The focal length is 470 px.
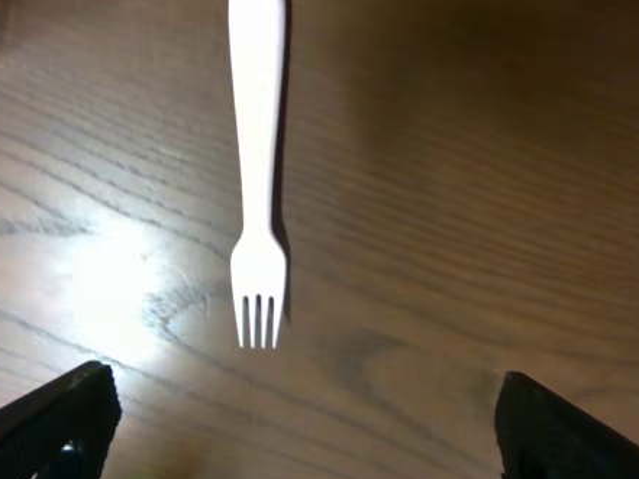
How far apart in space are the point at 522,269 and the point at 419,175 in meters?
0.071

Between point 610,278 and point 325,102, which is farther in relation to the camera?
point 610,278

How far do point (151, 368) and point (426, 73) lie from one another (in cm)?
19.4

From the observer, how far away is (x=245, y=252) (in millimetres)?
216

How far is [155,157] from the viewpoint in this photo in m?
0.203

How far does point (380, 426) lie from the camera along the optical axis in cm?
25.9

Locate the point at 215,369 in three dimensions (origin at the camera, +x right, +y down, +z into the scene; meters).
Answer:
(-0.054, 0.067, 0.241)

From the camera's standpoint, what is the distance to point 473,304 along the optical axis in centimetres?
23.6

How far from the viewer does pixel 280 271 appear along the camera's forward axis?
0.219m

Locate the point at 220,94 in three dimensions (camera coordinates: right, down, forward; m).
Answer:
(-0.042, -0.061, 0.196)

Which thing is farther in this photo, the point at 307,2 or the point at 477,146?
the point at 477,146

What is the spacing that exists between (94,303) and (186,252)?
5.4cm

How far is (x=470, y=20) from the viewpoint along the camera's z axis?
0.192m

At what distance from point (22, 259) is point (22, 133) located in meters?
0.060

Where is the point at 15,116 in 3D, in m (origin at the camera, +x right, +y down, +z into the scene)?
(-0.130, -0.053, 0.194)

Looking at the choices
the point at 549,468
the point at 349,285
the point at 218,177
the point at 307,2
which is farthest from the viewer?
the point at 349,285

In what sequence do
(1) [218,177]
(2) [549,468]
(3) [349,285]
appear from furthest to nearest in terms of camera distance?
(3) [349,285]
(1) [218,177]
(2) [549,468]

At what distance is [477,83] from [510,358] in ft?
0.460

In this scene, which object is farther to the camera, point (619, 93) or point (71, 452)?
point (619, 93)

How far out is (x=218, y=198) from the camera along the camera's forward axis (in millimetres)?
211

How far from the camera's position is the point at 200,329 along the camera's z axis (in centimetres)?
23.3

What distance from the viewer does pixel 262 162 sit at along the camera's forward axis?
202 millimetres

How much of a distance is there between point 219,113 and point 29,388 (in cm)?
17.7
